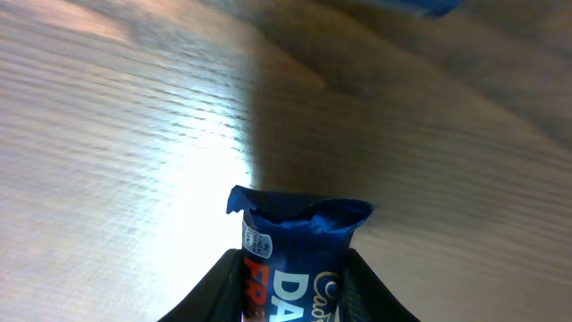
Where along the depth axis is the spot at (151, 207), counting from the camera?
Answer: Around 0.110 metres
Estimate how far from the lens the spot at (374, 114) is.
Answer: Around 0.091 metres
Please report the distance between the lens and the spot at (247, 112).
Answer: Around 0.093 metres
I want to know how far the spot at (41, 196) is from the camera.
Answer: Around 0.111 metres
For this image, determine the depth of the spot at (249, 78).
Answer: Around 0.088 metres
distance from camera to the spot at (398, 67)?
Answer: Around 0.084 metres
Looking at this photo, what's the depth of the spot at (239, 162)?
Answer: Around 0.100 metres
